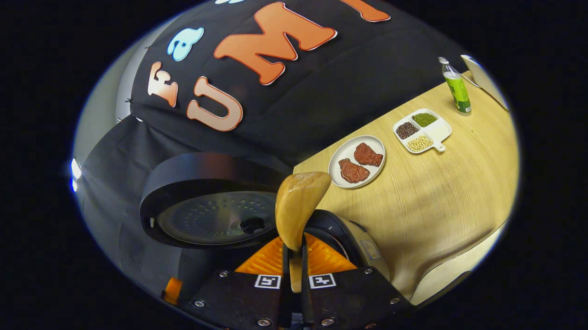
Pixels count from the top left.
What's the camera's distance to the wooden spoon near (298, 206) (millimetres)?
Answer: 97 mm.
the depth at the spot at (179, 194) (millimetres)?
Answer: 85 mm.
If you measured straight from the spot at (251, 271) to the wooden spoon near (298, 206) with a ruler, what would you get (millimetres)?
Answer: 62 mm.
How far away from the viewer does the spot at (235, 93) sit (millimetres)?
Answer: 483 mm.
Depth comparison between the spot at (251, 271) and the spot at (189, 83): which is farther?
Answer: The spot at (189, 83).
